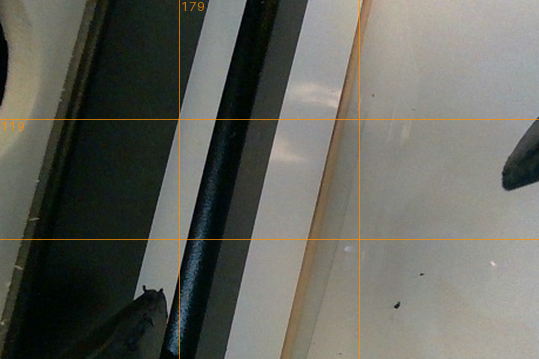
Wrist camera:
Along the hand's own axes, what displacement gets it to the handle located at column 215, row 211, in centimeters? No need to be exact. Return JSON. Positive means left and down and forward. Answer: {"left_cm": 3, "down_cm": -3, "forward_cm": -1}
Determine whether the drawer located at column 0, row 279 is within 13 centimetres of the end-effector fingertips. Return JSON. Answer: {"value": true}
